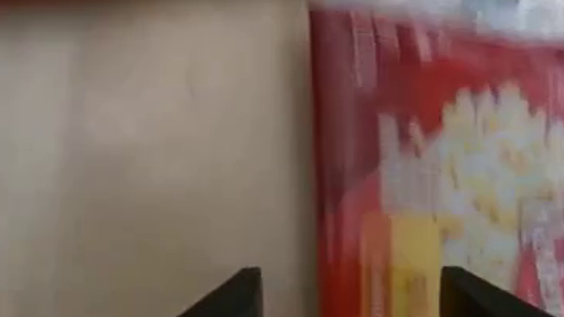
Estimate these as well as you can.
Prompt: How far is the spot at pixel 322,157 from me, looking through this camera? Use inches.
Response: About 4.4 in.

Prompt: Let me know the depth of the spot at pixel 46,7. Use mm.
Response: About 114 mm.

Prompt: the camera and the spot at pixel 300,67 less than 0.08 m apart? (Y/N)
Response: N.

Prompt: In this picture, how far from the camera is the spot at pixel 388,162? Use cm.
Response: About 11.5 cm.

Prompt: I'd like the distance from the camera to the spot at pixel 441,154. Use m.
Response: About 0.119 m.

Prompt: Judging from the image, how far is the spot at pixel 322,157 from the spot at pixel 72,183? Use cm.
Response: About 5.3 cm.

